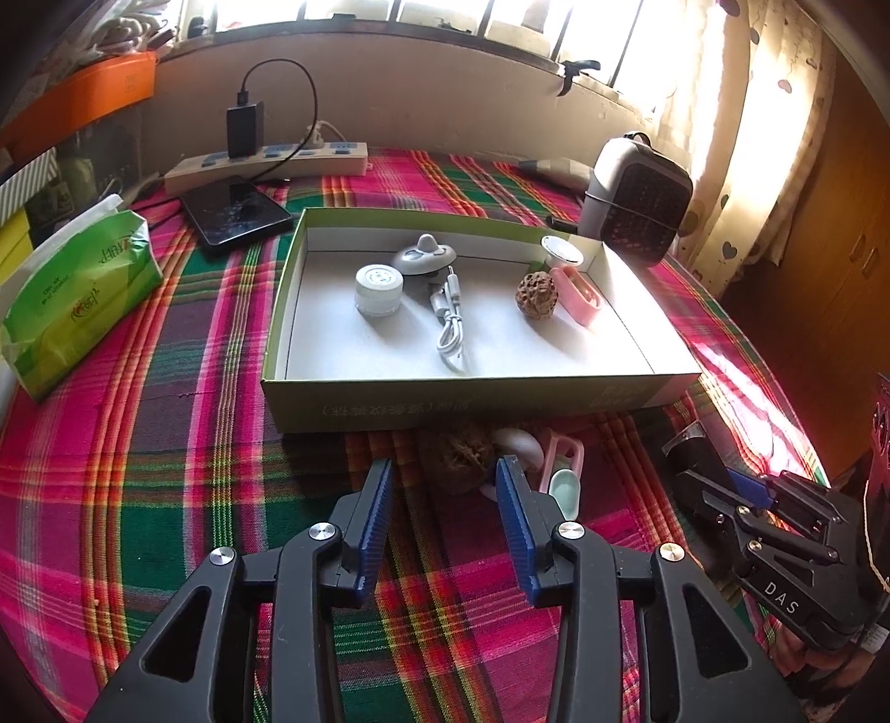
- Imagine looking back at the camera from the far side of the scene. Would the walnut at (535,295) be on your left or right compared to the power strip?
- Left
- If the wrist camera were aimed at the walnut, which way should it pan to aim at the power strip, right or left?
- Left
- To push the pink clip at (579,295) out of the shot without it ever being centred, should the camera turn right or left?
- Left
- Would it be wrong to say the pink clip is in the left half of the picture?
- Yes
